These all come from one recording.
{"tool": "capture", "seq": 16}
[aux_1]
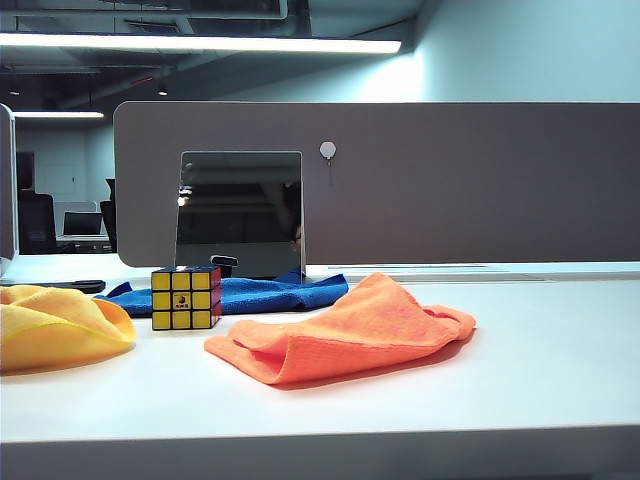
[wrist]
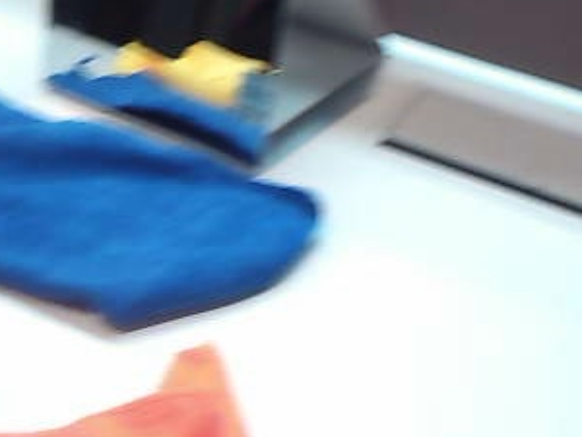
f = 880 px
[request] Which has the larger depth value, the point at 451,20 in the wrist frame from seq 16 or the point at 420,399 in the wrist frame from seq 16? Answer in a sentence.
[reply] Depth comparison of the point at 451,20 in the wrist frame from seq 16 and the point at 420,399 in the wrist frame from seq 16: the farther is the point at 451,20 in the wrist frame from seq 16.
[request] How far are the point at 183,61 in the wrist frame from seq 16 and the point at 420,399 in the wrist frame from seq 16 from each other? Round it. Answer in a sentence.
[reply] The point at 420,399 in the wrist frame from seq 16 lies at a distance from the point at 183,61 in the wrist frame from seq 16 of about 12in.
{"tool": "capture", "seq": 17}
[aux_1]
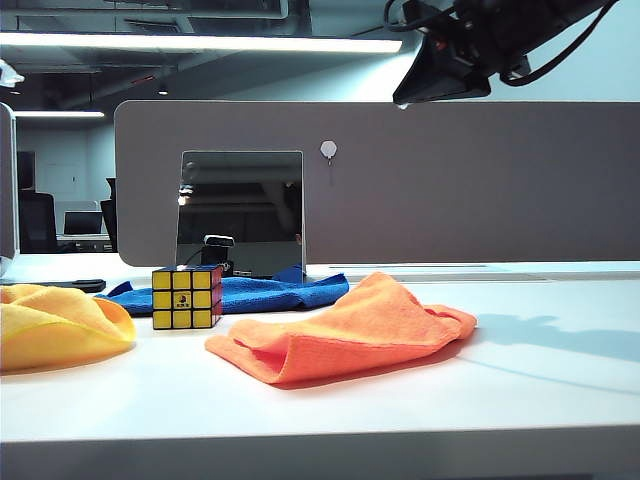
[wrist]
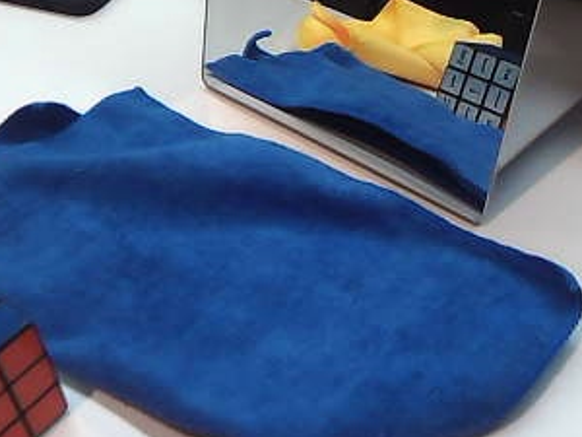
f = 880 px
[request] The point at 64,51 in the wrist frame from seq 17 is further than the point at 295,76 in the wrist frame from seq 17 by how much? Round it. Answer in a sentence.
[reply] The difference in camera distance, the point at 64,51 in the wrist frame from seq 17 minus the point at 295,76 in the wrist frame from seq 17, is 3in.
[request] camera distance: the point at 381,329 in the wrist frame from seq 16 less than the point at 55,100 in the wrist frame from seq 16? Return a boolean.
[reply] true
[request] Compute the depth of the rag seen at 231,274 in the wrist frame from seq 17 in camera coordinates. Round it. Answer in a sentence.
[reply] The camera's distance to the rag seen at 231,274 in the wrist frame from seq 17 comes out to 16in.
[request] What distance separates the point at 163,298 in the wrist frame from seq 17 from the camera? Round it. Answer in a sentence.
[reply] The z-distance from the camera to the point at 163,298 in the wrist frame from seq 17 is 16in.
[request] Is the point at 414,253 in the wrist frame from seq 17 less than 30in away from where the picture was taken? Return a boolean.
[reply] true
